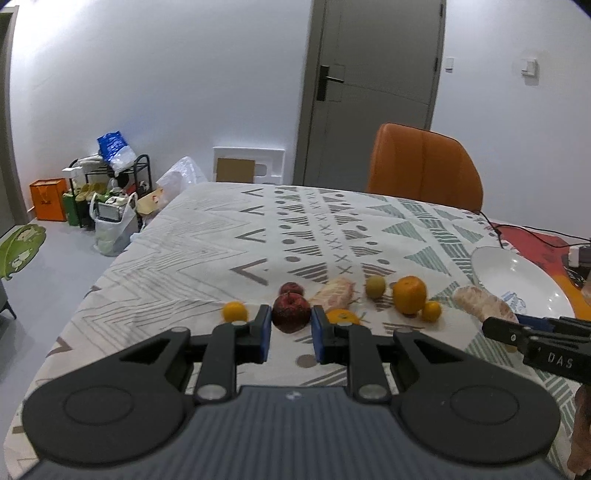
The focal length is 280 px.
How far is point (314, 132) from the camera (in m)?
1.617
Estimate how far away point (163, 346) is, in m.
0.083
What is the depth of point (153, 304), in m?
0.252
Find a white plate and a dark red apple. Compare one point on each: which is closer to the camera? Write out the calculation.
White plate: at (499, 268), depth ≈ 34.9 cm
Dark red apple: at (292, 310), depth ≈ 14.4 cm
Depths: 14.4 < 34.9
Closer: dark red apple
